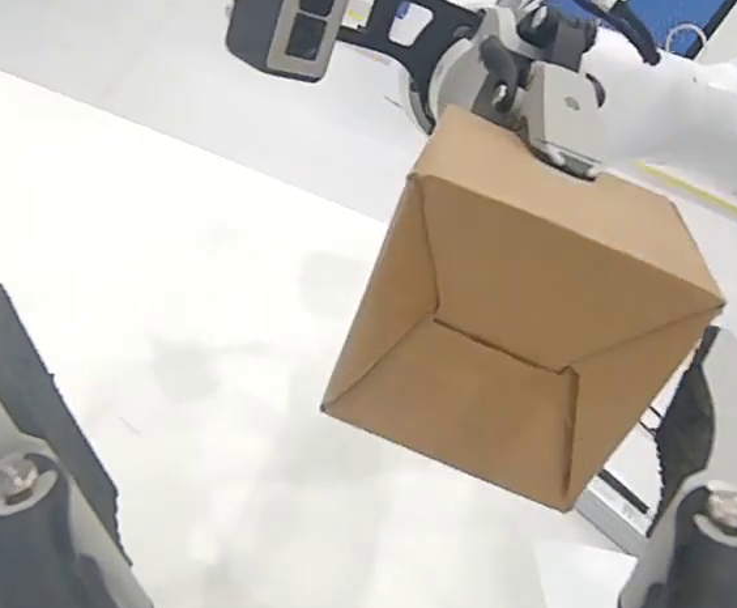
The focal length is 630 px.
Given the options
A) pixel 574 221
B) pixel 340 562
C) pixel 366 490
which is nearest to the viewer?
pixel 574 221

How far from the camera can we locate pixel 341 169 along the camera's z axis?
1.965 m

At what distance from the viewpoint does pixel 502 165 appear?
0.549 feet

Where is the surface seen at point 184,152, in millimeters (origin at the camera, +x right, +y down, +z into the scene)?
(-181, -150, 619)

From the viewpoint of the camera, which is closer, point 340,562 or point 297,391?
point 340,562

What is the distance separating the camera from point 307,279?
565mm

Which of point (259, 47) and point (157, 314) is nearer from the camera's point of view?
point (259, 47)

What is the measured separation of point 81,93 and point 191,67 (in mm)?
454

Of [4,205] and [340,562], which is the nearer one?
[340,562]

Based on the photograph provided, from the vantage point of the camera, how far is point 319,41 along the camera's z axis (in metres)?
0.254

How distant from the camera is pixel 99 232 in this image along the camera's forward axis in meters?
0.494

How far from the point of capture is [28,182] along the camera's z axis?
0.497 meters

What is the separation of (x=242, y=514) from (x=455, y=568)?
0.150 metres

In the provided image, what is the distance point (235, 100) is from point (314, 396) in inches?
68.35

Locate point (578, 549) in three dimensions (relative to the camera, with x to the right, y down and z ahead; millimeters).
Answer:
(281, 329, 827)

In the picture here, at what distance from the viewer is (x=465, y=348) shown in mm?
171

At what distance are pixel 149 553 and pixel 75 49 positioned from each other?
1.876 meters

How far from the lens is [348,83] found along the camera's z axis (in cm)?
245.6

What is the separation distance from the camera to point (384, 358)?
17.7 cm

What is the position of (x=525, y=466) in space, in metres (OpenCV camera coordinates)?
(0.047, 0.048, 0.184)

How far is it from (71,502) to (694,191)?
375.9cm

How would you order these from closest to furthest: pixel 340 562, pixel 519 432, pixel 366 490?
pixel 519 432, pixel 340 562, pixel 366 490
